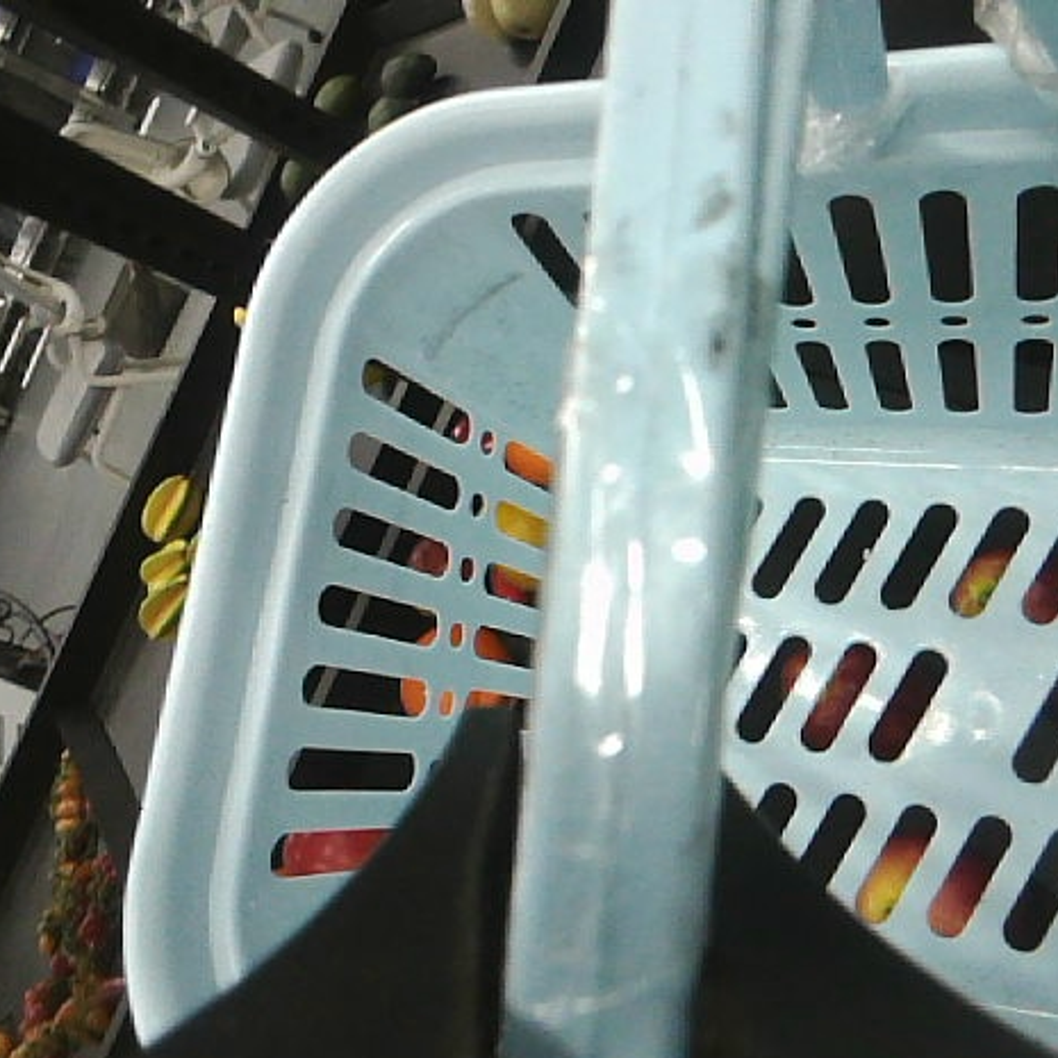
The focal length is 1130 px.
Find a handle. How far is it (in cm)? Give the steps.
Location: (658, 453)
Opposite edges: (554, 532), (746, 555)
Span in the image = √((746 - 554)² + (555 - 532)²) = 193 px
True span ≈ 1.5 cm
Distance = focal length · true span / span in the image = 1130 · 1.5 / 193 = 8.8 cm
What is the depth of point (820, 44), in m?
0.17
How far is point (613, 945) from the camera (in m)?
0.08
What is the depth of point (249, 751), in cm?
21.8
